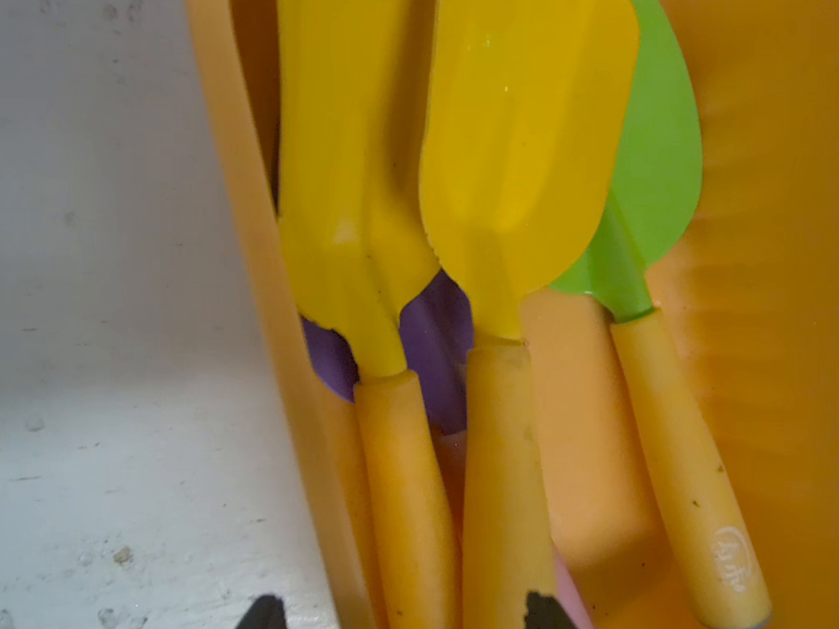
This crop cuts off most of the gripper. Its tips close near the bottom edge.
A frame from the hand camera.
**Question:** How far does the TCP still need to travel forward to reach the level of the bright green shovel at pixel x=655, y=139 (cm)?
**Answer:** 11.4 cm

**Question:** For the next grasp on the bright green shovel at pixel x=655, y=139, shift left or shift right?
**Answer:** right

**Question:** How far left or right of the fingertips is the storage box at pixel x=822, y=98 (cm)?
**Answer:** right 11.0 cm

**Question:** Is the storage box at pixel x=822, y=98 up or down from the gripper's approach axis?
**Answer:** up

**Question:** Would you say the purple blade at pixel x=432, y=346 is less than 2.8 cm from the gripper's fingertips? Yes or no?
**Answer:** no

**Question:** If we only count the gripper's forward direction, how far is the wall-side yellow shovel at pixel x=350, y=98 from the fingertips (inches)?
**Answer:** 2.7 in

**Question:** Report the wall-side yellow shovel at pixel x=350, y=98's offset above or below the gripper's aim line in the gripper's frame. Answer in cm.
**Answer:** up 7.6 cm

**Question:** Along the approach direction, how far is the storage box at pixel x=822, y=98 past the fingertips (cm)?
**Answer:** 9.3 cm

